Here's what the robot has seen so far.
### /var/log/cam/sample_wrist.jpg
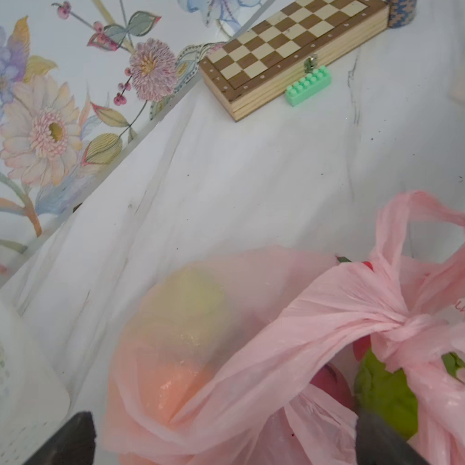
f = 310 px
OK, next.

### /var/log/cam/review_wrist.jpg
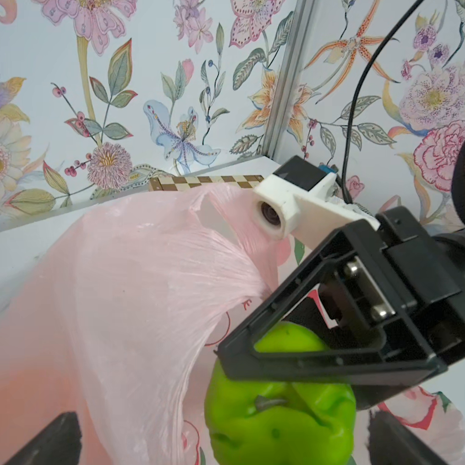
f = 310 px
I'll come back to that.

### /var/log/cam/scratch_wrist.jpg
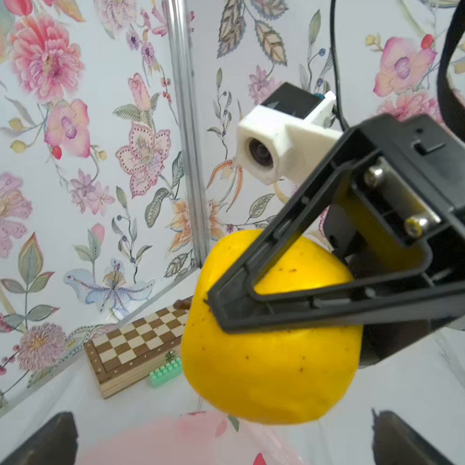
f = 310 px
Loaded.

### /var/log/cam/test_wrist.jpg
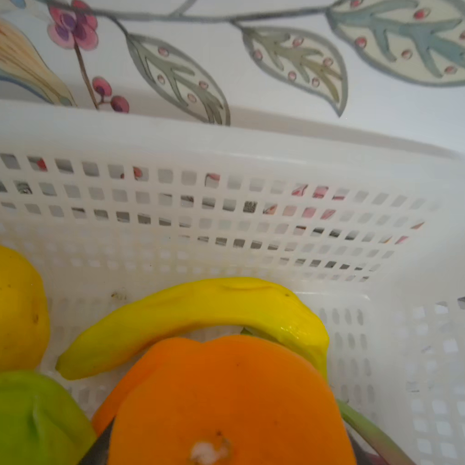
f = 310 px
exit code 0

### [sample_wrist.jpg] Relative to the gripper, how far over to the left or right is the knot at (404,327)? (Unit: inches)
right by 3.1

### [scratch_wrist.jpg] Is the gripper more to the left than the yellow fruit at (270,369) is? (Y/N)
Y.

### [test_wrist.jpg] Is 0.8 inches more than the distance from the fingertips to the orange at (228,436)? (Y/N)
N.

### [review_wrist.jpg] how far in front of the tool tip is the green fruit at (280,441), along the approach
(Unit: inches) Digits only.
0.5

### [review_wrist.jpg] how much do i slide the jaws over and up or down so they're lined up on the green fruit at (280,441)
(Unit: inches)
right by 0.8, down by 0.9

